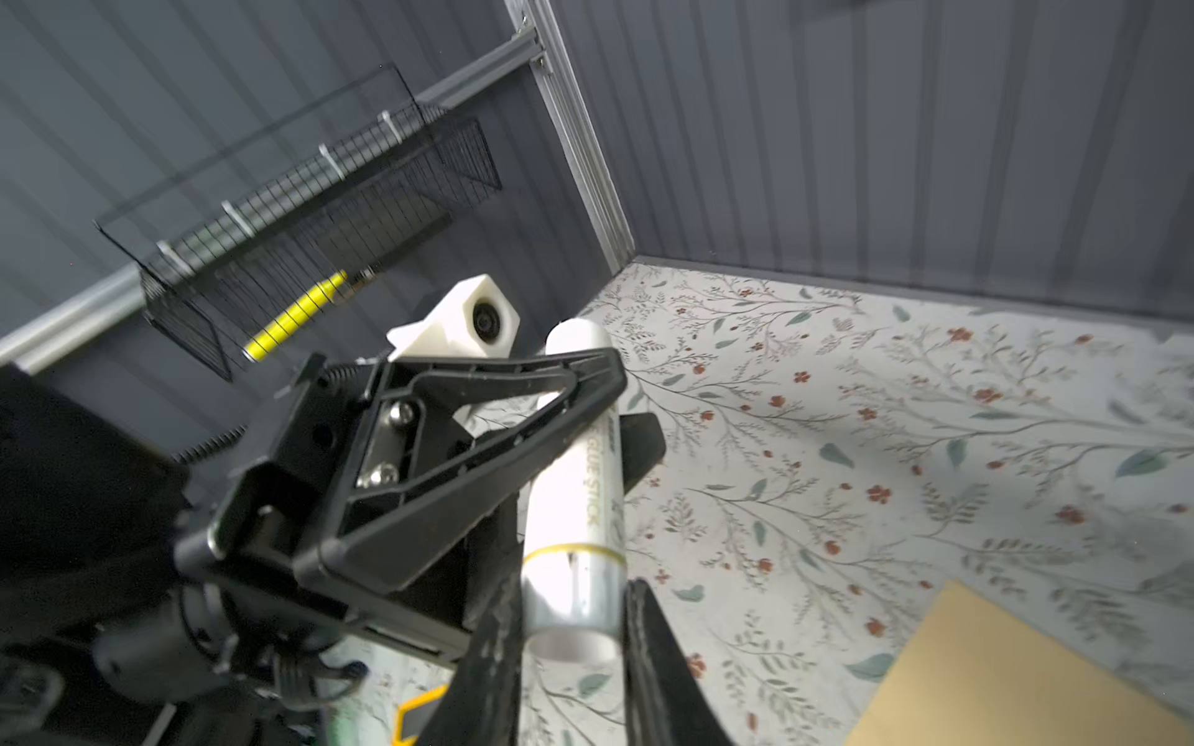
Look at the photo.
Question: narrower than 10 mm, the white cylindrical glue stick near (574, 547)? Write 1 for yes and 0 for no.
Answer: 0

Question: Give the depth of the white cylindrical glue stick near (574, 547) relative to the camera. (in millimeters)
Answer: 91

